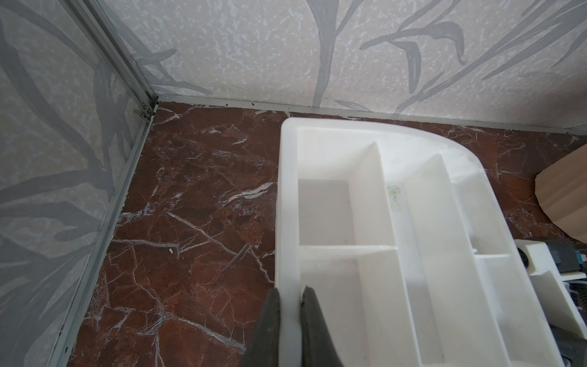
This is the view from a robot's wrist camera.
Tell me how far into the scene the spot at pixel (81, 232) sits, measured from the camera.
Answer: 0.350 m
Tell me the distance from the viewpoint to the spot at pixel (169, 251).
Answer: 0.335 m
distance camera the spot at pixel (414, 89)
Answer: 0.458 m
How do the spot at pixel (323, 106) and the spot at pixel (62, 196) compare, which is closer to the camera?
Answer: the spot at pixel (62, 196)
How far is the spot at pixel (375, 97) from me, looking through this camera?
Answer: 0.477 m
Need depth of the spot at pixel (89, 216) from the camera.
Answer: 0.363 m
